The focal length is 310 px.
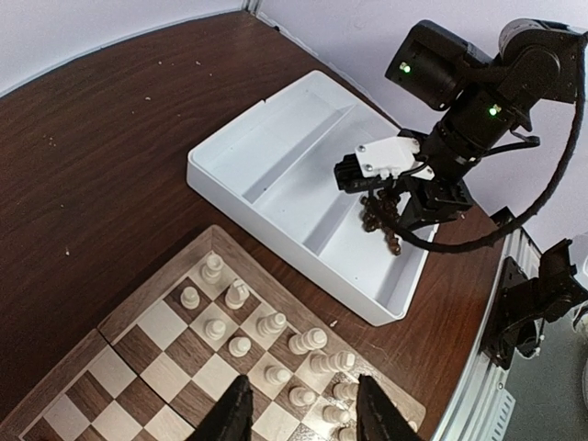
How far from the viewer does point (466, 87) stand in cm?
22.6

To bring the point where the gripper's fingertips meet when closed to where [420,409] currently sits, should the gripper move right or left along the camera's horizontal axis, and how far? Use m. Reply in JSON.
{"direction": "right", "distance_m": 0.119}

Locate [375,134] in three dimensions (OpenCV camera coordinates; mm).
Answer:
(113, -147, 455)

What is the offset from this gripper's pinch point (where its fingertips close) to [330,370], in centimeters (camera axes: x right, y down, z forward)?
(2.1, 6.0, 13.7)

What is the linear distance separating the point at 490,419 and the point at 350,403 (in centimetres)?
23.8

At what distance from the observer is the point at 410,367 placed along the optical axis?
0.310 m

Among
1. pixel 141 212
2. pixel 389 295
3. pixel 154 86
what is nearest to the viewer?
pixel 141 212

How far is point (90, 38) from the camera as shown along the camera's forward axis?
352 mm

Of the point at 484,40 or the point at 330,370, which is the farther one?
the point at 484,40

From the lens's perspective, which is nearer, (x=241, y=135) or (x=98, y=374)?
(x=98, y=374)

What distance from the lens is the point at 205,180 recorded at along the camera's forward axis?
0.944 feet

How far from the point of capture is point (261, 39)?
49.9 centimetres

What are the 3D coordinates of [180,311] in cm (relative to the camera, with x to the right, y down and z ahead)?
(-9.9, 6.7, 23.2)

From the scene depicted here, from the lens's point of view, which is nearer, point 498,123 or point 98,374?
point 98,374

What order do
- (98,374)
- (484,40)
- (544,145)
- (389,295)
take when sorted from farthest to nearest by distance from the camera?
(544,145), (484,40), (389,295), (98,374)

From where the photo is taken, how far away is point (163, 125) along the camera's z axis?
33.8 centimetres

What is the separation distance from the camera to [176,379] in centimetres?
20.6

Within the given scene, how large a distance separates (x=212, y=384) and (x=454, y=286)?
0.333 metres

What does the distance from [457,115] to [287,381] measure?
10.82 inches

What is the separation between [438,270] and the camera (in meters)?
0.391

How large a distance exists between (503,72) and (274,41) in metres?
0.452

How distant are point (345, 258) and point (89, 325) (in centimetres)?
26.9

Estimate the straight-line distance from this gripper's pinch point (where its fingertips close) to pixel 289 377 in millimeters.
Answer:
156

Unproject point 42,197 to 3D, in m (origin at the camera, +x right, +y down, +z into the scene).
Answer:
(-0.271, -0.034, 0.243)

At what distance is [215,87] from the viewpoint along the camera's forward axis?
397mm

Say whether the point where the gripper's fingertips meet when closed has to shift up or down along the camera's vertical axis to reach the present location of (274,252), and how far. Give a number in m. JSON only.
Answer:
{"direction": "up", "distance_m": 0.030}

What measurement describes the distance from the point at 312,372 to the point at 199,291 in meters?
0.119
